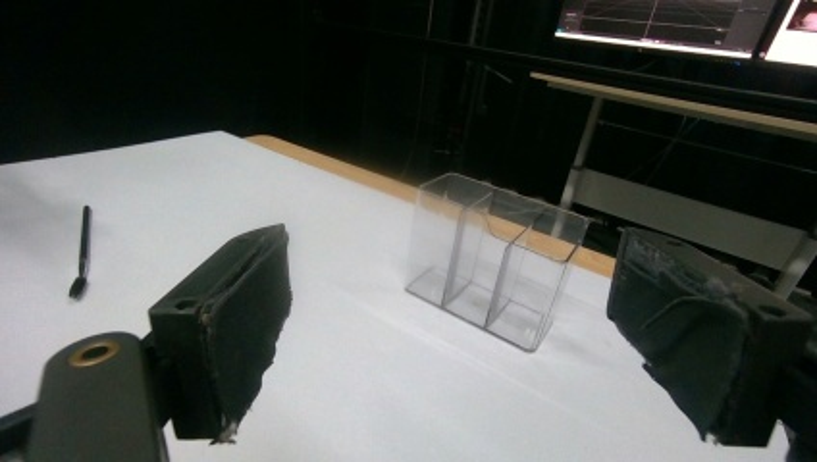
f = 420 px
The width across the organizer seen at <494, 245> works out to 4.9 inches.
